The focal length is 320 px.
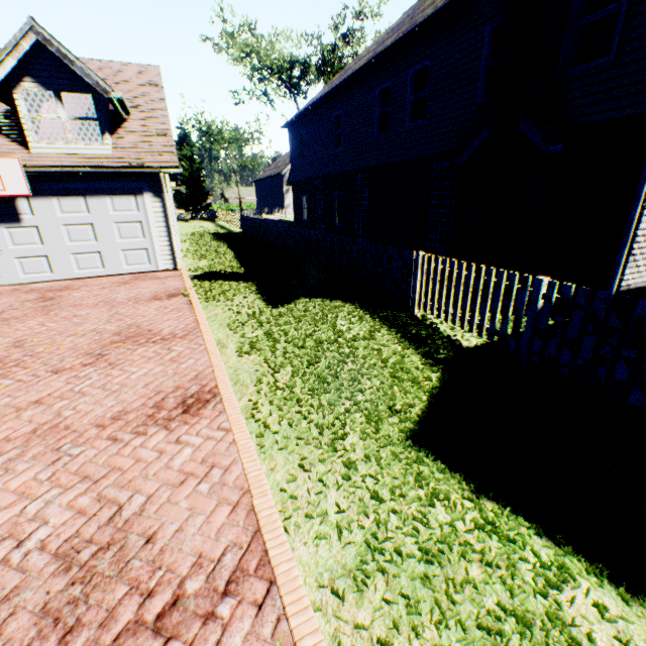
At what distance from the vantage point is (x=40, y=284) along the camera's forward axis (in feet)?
35.3

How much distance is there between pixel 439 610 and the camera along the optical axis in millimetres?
2438

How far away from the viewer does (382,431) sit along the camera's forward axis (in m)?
4.01

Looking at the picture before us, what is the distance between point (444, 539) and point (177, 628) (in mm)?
2209

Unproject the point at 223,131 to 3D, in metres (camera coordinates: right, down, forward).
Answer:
(-19.59, -37.70, 63.66)

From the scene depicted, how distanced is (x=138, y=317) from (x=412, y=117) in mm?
10529

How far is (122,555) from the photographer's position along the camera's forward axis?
8.93ft

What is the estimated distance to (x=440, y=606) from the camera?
244 cm

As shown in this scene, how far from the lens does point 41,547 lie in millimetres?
2771

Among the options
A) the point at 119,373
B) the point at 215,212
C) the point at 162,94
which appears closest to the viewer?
the point at 119,373

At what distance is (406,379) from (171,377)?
372cm

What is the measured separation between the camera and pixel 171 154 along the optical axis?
11.2m

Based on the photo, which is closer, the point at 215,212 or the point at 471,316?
the point at 471,316

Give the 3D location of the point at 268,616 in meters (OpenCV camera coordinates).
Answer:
(-0.40, 2.15, 2.36)

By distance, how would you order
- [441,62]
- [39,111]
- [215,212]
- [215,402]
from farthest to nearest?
1. [215,212]
2. [39,111]
3. [441,62]
4. [215,402]

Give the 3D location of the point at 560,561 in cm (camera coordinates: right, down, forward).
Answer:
(198, 199, 269)

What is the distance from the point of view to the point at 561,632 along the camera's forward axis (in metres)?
2.32

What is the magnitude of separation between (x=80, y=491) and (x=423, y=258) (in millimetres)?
6481

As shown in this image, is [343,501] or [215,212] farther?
[215,212]

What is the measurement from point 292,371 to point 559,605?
3.85 metres

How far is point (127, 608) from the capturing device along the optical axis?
7.87ft

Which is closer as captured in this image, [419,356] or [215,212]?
[419,356]

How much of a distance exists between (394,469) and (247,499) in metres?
1.56
